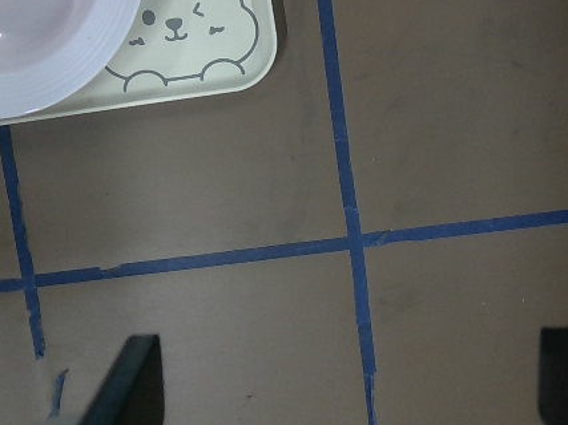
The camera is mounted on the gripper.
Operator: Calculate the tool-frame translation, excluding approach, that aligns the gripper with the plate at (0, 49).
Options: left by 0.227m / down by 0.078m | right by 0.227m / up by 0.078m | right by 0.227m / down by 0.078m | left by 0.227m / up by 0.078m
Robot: left by 0.227m / up by 0.078m
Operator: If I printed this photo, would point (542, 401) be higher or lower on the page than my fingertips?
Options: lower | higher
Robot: lower
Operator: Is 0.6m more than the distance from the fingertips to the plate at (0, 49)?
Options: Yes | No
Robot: Yes
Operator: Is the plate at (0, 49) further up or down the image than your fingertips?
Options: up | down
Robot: up
